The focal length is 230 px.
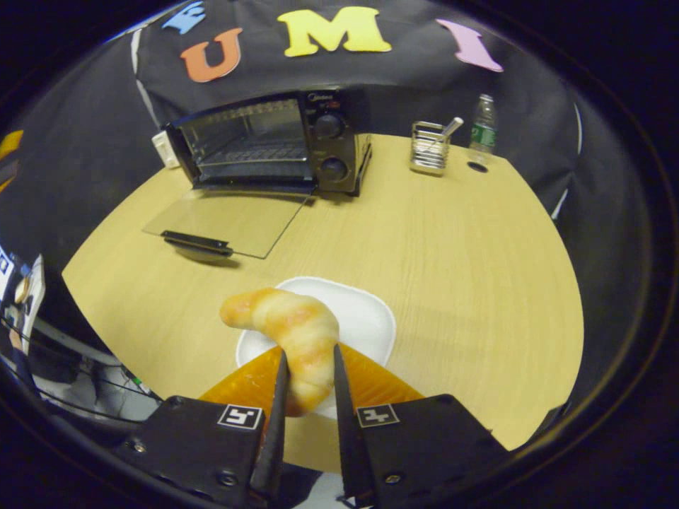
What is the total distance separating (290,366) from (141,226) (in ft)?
1.665

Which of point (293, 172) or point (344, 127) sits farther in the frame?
point (293, 172)

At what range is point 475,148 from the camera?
441mm

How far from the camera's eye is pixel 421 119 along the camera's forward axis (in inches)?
22.42

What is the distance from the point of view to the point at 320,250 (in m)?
0.299

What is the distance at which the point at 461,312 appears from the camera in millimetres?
223

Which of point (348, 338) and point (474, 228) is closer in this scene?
point (348, 338)

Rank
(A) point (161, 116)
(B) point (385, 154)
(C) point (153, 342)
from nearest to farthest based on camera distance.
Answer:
(C) point (153, 342)
(B) point (385, 154)
(A) point (161, 116)

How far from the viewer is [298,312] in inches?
5.48

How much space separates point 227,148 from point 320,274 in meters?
0.403

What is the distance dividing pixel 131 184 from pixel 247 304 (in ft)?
3.383

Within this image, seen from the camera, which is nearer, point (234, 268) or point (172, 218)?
point (234, 268)

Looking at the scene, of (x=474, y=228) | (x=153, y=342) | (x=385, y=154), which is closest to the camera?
(x=153, y=342)

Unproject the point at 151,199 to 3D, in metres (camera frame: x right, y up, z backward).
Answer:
(-0.518, 0.184, -0.448)

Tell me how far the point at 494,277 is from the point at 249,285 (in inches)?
12.76

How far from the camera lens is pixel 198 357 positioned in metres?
0.195

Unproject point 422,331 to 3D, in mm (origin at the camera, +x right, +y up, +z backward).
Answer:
(90, -90, -214)

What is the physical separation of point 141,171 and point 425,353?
117.2 cm

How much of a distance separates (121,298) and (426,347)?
46.5 cm

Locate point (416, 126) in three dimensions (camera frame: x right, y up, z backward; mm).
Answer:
(178, 309, -392)

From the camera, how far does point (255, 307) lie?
14.6cm

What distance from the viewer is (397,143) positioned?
1.798 feet

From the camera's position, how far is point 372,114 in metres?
0.595
